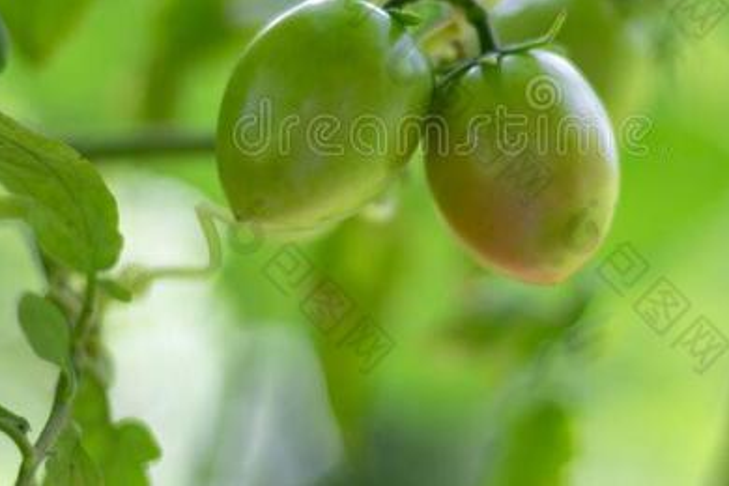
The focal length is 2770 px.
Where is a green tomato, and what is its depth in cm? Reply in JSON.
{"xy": [320, 114], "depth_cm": 47.5}
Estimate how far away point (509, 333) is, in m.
0.715
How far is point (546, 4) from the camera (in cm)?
60.7
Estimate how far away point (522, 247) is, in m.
0.495
